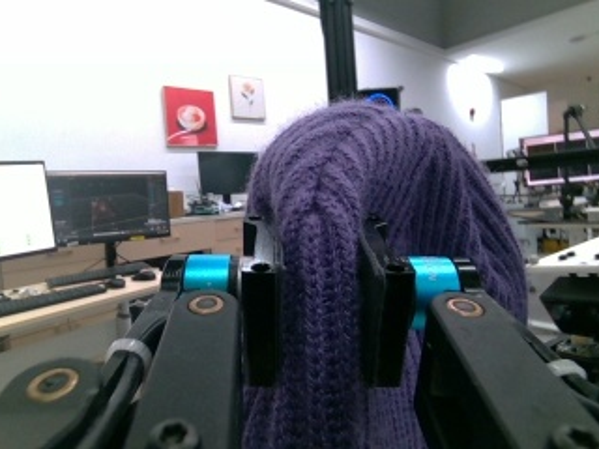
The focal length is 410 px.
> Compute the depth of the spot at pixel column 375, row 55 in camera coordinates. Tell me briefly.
Looks like 4.91 meters.
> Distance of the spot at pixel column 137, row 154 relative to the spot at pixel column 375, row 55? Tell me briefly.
3.23 meters
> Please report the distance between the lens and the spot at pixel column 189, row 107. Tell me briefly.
It's 3.29 meters away.
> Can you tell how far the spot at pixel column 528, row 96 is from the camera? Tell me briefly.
About 6.01 meters from the camera.
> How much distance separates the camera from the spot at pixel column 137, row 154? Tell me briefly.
Looks like 3.00 meters.
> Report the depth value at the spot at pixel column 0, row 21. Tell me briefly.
Around 2.41 meters.
